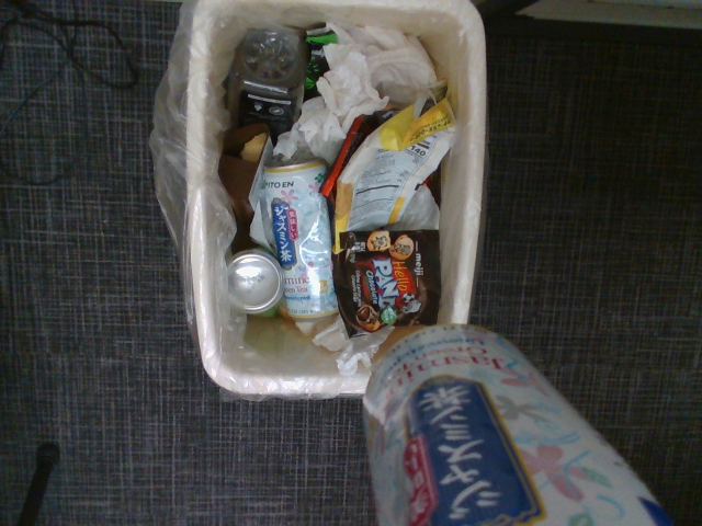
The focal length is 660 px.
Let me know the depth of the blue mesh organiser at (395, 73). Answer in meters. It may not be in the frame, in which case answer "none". none
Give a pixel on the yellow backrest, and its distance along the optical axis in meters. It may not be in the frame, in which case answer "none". none
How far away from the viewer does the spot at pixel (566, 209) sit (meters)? Roughly 1.017 m.
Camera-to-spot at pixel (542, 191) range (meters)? Roughly 1.008 m.
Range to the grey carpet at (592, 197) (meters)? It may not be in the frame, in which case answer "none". Roughly 1.017 m.
